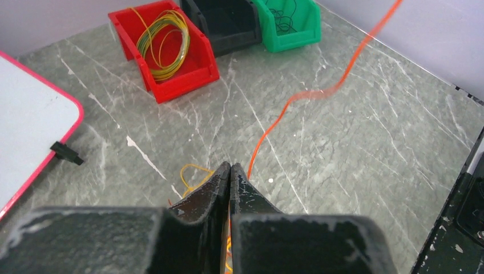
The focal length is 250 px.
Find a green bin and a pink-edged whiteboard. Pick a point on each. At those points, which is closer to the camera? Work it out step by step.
Green bin: pixel (289, 17), depth: about 58.8 cm
Pink-edged whiteboard: pixel (41, 111), depth: about 31.9 cm
Depths: 31.9 < 58.8
Closer to the camera: pink-edged whiteboard
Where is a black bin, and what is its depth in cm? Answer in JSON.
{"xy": [226, 18], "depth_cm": 57.4}
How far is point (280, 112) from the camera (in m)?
0.45
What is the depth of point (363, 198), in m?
0.39
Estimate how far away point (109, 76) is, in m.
0.45
